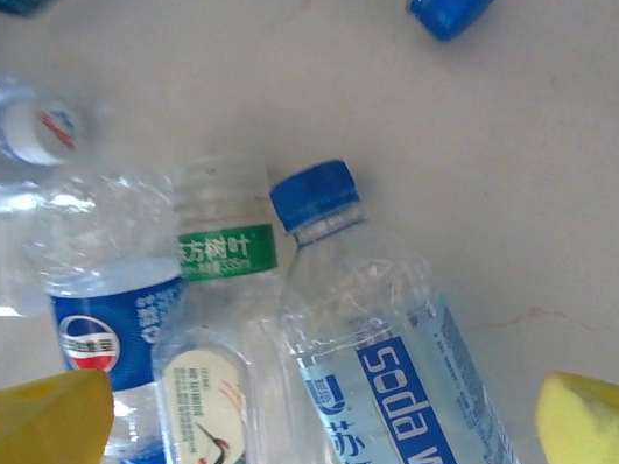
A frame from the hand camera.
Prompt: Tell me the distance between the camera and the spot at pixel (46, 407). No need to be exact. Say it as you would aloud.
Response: Seventy-five millimetres.

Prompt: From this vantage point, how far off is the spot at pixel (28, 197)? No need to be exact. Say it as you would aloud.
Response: Two hundred seventeen millimetres.

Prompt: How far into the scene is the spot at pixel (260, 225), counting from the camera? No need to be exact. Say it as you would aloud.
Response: One hundred eighty-three millimetres.

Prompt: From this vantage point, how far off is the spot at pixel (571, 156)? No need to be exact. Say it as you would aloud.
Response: One hundred seventy-four millimetres.

